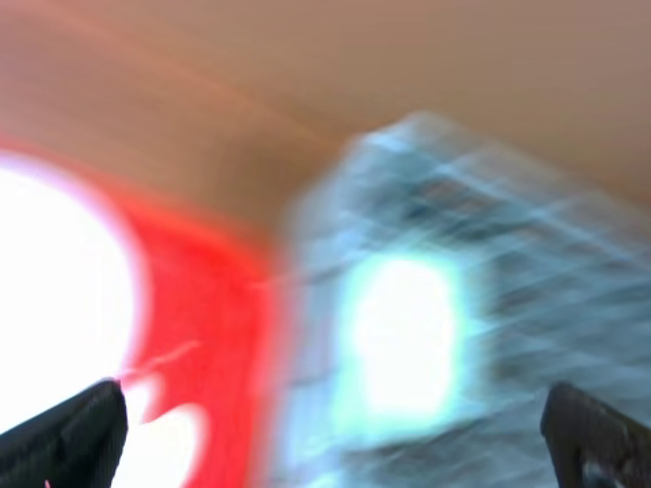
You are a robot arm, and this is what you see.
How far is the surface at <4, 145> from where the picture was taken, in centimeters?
28.2 cm
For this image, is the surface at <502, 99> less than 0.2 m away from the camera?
no
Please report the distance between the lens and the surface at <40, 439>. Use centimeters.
6.9 cm
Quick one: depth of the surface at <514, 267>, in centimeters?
32.8 cm
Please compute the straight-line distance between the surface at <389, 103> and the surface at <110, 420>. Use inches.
13.0 in
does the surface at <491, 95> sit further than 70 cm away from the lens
no
